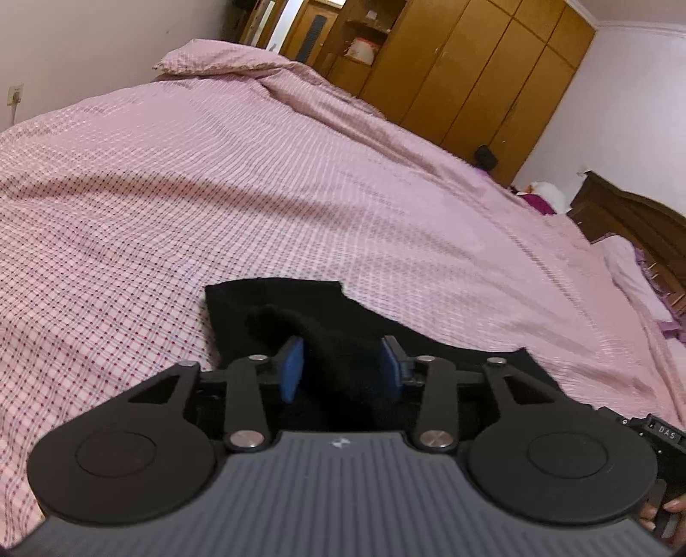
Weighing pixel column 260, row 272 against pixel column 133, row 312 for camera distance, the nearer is pixel column 133, row 312.
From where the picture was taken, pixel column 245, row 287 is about 24.6 cm away.
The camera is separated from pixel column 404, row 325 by 32.3 cm.
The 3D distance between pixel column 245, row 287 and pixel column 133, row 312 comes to 9.1 cm.
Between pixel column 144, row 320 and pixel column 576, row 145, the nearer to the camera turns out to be pixel column 144, row 320.
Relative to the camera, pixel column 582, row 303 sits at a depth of 70.8 cm.
